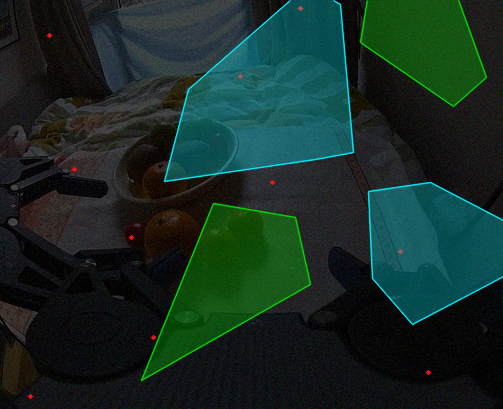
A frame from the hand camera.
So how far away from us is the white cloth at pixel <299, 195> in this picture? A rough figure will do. ~12in
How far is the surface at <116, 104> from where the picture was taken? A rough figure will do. ~45in
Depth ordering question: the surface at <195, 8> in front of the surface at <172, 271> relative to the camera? no
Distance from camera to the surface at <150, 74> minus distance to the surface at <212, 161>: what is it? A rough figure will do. ~42in
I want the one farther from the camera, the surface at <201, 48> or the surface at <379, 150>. the surface at <201, 48>
